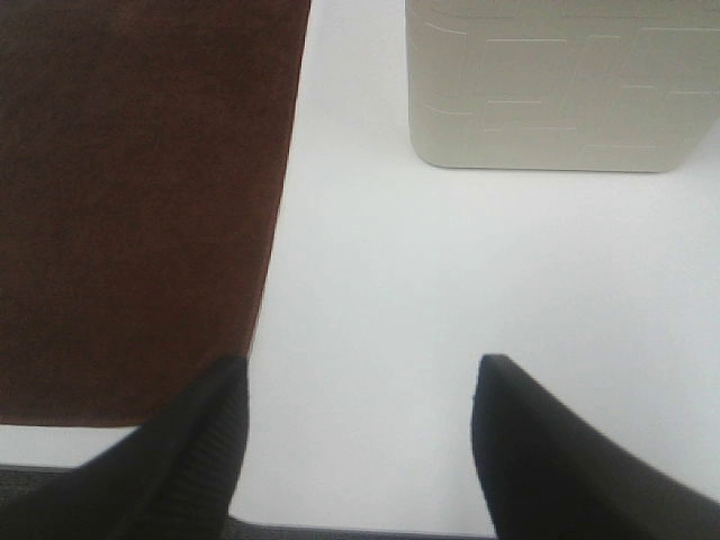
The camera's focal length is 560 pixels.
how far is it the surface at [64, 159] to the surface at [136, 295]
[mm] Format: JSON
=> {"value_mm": 148}
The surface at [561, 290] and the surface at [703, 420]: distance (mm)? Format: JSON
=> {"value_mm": 109}
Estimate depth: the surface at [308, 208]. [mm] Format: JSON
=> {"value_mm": 424}
